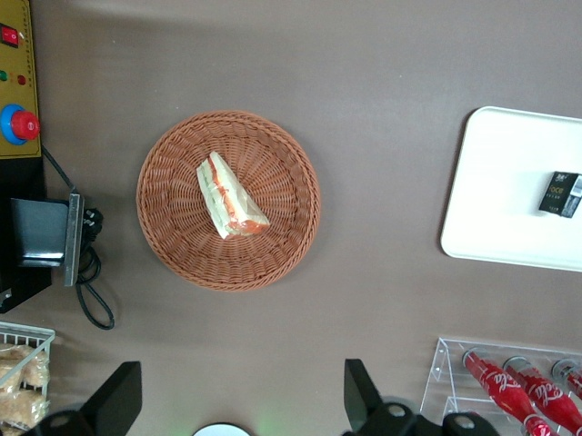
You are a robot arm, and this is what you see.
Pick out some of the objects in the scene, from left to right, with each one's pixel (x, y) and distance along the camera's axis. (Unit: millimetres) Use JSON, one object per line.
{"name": "plastic-wrapped bread", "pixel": [27, 408], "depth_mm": 647}
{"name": "plastic-wrapped bread", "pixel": [35, 373], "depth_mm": 640}
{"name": "white wire basket", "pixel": [40, 339], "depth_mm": 650}
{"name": "brown wicker basket", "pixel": [174, 218], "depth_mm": 608}
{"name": "wrapped sandwich", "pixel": [232, 211], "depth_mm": 498}
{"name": "clear plastic bin", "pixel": [450, 388], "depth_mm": 712}
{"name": "red coca-cola bottle", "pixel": [502, 388], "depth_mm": 591}
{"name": "white tray", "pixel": [507, 160], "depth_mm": 611}
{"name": "red coca-cola bottle", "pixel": [550, 400], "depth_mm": 588}
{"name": "small black box", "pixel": [562, 197], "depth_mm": 589}

